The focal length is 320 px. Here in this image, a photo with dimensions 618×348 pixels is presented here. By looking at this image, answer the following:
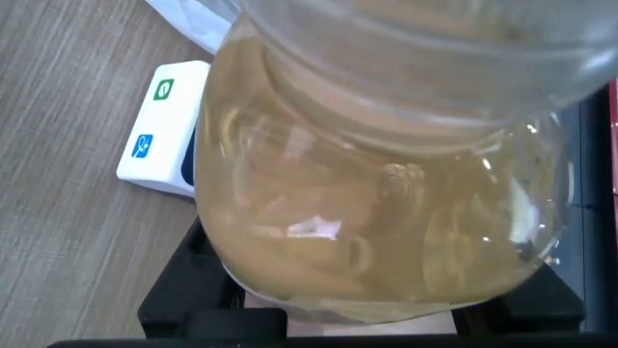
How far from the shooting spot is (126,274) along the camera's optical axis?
0.23 metres

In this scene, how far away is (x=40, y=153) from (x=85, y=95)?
0.150ft

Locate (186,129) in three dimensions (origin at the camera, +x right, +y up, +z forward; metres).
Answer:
(-0.078, 0.028, 0.204)

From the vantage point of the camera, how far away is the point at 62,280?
197 mm

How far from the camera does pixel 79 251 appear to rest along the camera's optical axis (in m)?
0.20

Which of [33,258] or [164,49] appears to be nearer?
[33,258]

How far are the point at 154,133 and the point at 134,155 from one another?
2.0cm

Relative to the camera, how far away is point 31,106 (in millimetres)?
183

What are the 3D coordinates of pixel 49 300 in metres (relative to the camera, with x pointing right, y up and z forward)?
(-0.159, -0.080, 0.192)

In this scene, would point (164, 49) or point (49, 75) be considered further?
point (164, 49)

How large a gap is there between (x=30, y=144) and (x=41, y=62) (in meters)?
0.05

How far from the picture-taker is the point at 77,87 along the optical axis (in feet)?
0.66

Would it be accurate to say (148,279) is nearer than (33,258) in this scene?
No

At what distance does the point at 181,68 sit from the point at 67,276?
0.16 metres

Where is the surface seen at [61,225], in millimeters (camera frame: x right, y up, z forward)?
(-155, -34, 196)

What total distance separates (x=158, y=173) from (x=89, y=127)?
0.203 ft

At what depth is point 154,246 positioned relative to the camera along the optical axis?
246 millimetres

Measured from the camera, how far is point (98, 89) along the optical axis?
211mm

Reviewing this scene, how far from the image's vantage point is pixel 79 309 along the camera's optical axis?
0.673ft

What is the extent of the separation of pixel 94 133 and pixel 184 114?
0.214 feet

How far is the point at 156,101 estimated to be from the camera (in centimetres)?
22.0
